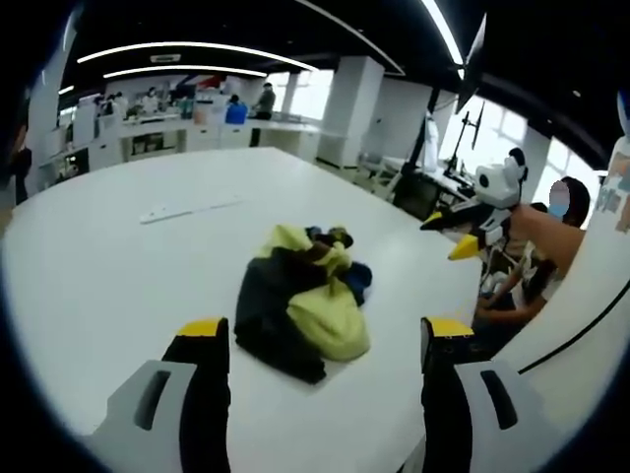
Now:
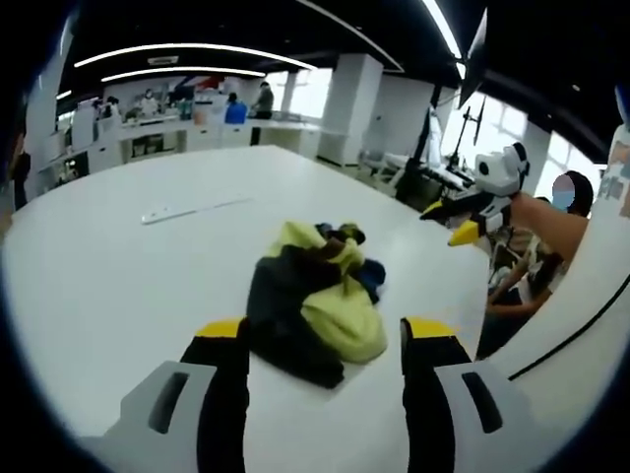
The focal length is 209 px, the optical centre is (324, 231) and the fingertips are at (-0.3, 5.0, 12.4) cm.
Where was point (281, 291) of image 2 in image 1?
[269, 290]
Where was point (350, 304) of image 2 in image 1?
[335, 304]
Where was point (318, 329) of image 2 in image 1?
[302, 328]
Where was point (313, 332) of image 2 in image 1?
[297, 330]
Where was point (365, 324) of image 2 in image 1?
[347, 324]
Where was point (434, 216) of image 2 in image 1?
[434, 226]
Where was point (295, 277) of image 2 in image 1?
[284, 278]
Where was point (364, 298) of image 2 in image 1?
[349, 299]
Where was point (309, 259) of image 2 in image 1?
[299, 261]
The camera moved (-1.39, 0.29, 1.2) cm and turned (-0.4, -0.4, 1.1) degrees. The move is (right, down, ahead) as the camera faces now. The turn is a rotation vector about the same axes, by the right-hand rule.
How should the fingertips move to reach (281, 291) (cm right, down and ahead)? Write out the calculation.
In image 1: (269, 290)
Lens distortion: small
With the camera's turn undone = (269, 290) rotated by (0.4, 0.4, -1.1) degrees = (272, 289)
Parallax in x = 272 - 281 = -9 px, too small to triangulate
Depth by eye ≈ 23.5 cm
Right of the camera ≈ -5.0 cm
Down from the camera ≈ 6.9 cm
From the fingertips = (right, down, depth) - fingertips = (-5.0, 6.9, 23.5) - (-0.3, 5.0, 12.4) = (-4.7, 1.9, 11.1) cm
Between the fingers? no
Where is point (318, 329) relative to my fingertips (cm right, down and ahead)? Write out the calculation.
In image 1: (302, 328)
Lens distortion: too large to triangulate
Depth by eye ≈ 20.7 cm
Right of the camera ≈ -0.6 cm
Down from the camera ≈ 10.5 cm
From the fingertips = (right, down, depth) - fingertips = (-0.6, 10.5, 20.7) - (-0.3, 5.0, 12.4) = (-0.3, 5.5, 8.3) cm
Between the fingers? no
